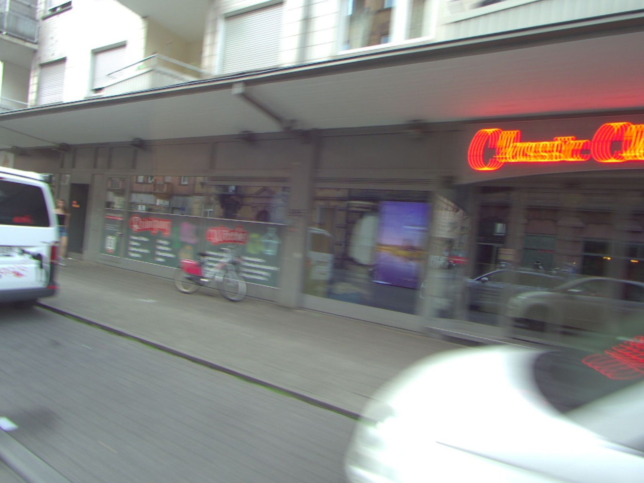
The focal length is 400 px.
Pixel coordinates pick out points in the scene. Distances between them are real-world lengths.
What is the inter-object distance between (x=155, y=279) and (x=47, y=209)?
4.42 meters

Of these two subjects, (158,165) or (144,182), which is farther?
(144,182)

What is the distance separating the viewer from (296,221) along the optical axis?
7.75m

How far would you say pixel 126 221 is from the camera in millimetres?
10556

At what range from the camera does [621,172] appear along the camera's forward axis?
540 cm

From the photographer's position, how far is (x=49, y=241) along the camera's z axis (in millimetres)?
5454

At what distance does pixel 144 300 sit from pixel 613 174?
24.6ft

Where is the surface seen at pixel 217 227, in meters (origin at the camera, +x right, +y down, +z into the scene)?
(-2.37, -0.30, 8.87)

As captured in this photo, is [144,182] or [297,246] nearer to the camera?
[297,246]

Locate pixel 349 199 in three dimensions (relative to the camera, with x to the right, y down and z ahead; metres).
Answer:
(0.61, -0.90, 8.91)

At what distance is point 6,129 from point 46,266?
27.6 feet

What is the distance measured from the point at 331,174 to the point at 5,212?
501 cm

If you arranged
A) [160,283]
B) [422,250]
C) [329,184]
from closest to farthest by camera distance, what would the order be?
[422,250], [329,184], [160,283]

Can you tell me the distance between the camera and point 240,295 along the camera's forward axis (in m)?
8.37

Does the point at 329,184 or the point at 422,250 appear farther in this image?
the point at 329,184

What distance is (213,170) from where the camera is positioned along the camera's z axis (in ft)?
29.6

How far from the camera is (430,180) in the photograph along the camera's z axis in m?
6.57

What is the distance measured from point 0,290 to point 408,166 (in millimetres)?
6183

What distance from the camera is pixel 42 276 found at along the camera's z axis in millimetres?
5370

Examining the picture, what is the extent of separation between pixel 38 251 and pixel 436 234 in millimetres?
5900

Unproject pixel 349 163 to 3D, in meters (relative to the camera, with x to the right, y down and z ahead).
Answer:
(0.49, -1.38, 7.36)

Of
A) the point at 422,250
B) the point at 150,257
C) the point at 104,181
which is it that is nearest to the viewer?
the point at 422,250

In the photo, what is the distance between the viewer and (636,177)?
5.31 m
